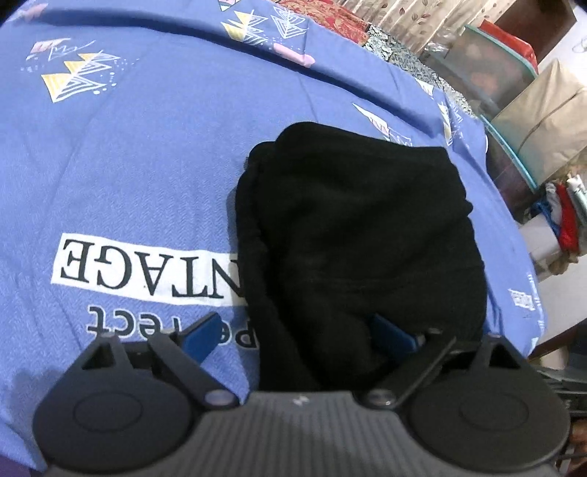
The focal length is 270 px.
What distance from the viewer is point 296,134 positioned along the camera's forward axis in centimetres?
16.0

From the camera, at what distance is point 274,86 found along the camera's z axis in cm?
33.9

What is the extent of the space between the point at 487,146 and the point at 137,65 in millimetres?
980

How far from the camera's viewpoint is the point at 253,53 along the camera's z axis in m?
0.375

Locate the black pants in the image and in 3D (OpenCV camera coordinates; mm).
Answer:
(360, 235), at (33, -8, 149)

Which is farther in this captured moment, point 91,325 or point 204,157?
point 204,157

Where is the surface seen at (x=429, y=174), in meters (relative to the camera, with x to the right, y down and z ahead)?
(0.099, -0.058, 0.186)

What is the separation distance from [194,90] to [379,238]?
0.253 metres

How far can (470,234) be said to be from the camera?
0.178 metres

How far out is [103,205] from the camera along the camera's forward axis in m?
0.136

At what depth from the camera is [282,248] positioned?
5.66 inches

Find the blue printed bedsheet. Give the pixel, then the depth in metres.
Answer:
(147, 147), 0.176 metres

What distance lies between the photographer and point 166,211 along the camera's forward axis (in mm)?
159

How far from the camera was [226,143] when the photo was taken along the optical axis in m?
0.224

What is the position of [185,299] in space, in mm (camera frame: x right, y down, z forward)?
(-62, 27, 138)

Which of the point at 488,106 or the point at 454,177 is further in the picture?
the point at 488,106

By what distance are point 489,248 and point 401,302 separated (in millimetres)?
374

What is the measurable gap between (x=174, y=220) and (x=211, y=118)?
131 millimetres

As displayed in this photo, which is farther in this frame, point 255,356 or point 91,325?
point 255,356
